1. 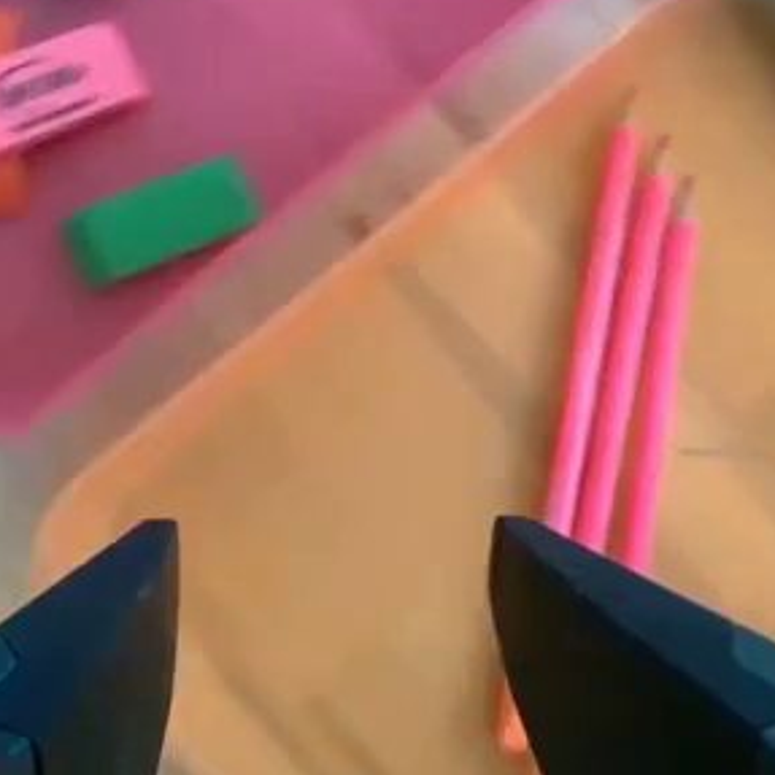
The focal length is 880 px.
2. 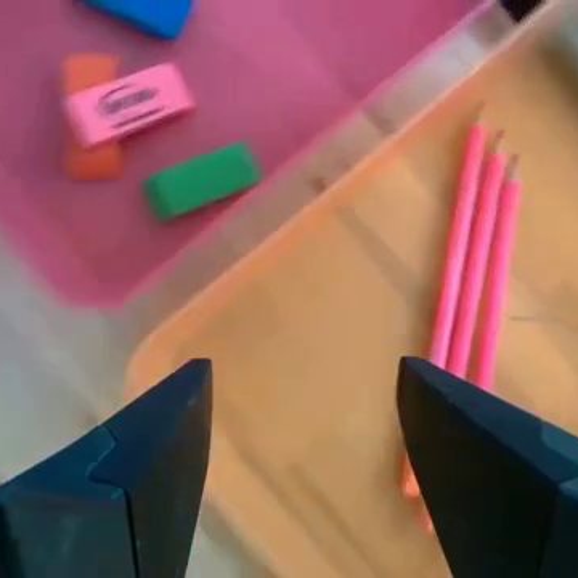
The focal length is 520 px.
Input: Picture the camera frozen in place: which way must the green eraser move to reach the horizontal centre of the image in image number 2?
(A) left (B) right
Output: (B)
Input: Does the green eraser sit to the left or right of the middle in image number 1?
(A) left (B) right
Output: (A)
